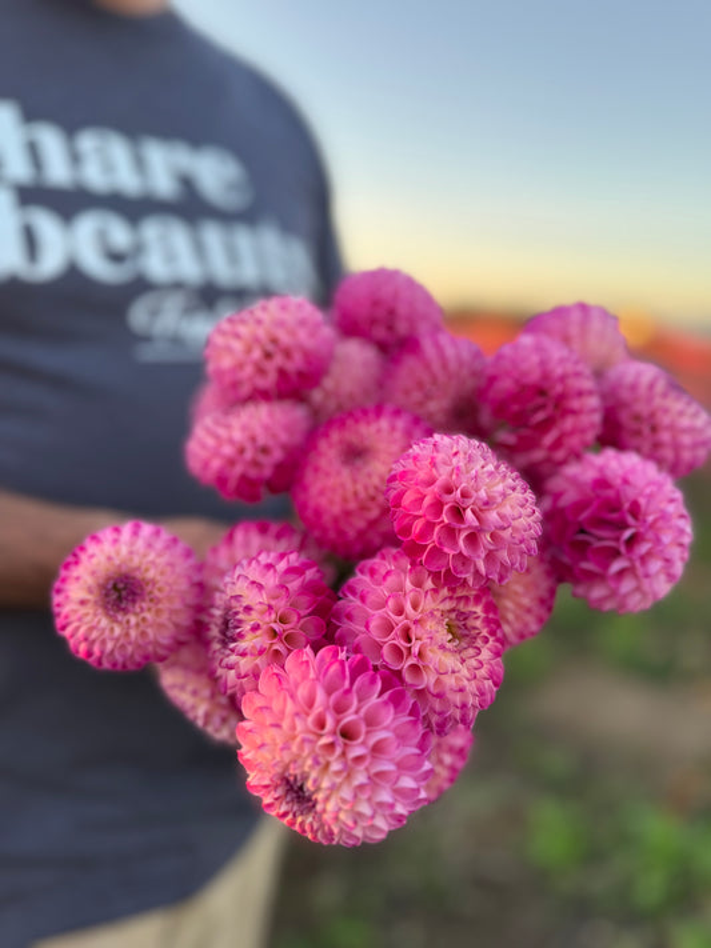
Q: Which lies at a shorter distance from the camera: the bouquet of dahlias or the pale pink dahlia at 334,748?
A: the pale pink dahlia
Q: Compute the depth of the spot at 451,399 in camera coordinates. Say it as you would aloud.
A: fifty centimetres
Q: How far is the bouquet of dahlias at 390,536 located from the pale pink dahlia at 334,748? Say it as you would aloud.
A: ten centimetres
Q: For my depth test, please say which of the spot at 608,522 and the spot at 354,751 is the farther object.
A: the spot at 608,522
Q: What's the range from the camera to the spot at 255,614? Say it as you would aloud.
A: forty-two centimetres
